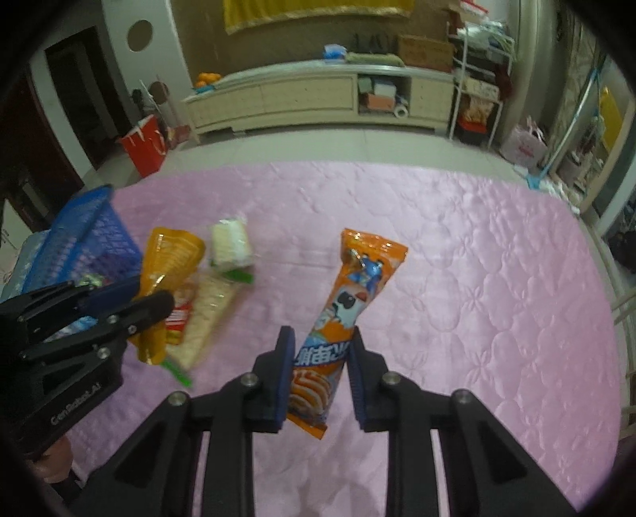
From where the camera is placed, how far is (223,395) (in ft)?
0.22

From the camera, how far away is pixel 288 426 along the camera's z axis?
17.3 centimetres

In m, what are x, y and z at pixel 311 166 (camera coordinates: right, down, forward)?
(-0.011, -0.163, 0.360)

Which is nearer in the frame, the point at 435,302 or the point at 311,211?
the point at 435,302

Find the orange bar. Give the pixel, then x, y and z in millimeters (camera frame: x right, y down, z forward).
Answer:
(349, 305), at (14, 16, 106)

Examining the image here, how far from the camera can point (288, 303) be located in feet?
0.78

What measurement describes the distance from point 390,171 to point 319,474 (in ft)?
1.27

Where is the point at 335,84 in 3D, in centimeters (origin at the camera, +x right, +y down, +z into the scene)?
(9.4, -102.4, 105.2)

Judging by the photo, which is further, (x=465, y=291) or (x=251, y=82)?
(x=251, y=82)

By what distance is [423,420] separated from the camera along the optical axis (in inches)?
2.16

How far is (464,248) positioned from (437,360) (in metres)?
0.14

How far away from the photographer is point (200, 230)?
30.7cm

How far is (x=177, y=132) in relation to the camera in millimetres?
1523

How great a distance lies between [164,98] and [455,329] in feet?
7.38

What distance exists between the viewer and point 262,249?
278mm

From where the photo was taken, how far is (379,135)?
1.21 m

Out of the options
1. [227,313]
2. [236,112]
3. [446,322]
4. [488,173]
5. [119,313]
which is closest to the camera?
[119,313]

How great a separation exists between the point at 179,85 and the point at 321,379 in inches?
85.26
